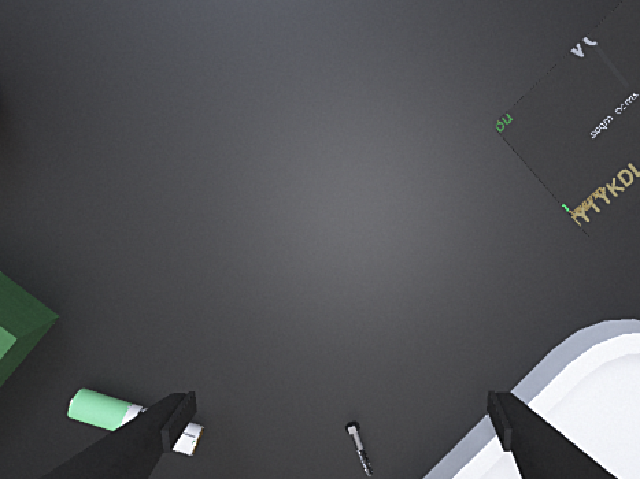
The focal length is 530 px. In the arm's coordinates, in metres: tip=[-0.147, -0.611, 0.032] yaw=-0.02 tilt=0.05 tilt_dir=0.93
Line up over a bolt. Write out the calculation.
Bolt: pixel (359, 446)
Going straight down, the gripper lands at: (344, 368)
Offset right in the image ≈ 0.006 m
Offset up in the image ≈ -0.030 m
Image right, in the arm's axes = (cos(yaw), sin(yaw)) = (cos(-0.02), sin(-0.02)) = (1.000, -0.020)
Image up, in the arm's axes = (-sin(yaw), cos(yaw)) = (0.020, 1.000)
Move = offset right * image right + offset up * image up = 0.006 * (1.000, -0.020) + (-0.030) * (0.020, 1.000) = (0.005, -0.030) m
Goal = tip + move = (-0.147, -0.611) + (0.005, -0.030) = (-0.142, -0.641) m
Distance to move = sqrt(0.005^2 + (-0.030)^2) = 0.030 m
Lined up before moving (within 0.02 m)? 0.030 >= 0.02, so no
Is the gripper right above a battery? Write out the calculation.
Battery: pixel (119, 412)
Going straight down, the gripper lands at: (344, 368)
Offset right in the image ≈ -0.077 m
Offset up in the image ≈ -0.012 m
Image right, in the arm's axes = (cos(yaw), sin(yaw)) = (cos(-0.02), sin(-0.02)) = (1.000, -0.020)
Image up, in the arm's axes = (-sin(yaw), cos(yaw)) = (0.020, 1.000)
Move = offset right * image right + offset up * image up = -0.077 * (1.000, -0.020) + (-0.012) * (0.020, 1.000) = (-0.077, -0.010) m
Goal = tip + move = (-0.147, -0.611) + (-0.077, -0.010) = (-0.224, -0.621) m
Distance to move = sqrt((-0.077)^2 + (-0.010)^2) = 0.078 m
Lined up (within 0.02 m)? 0.078 >= 0.02, so no
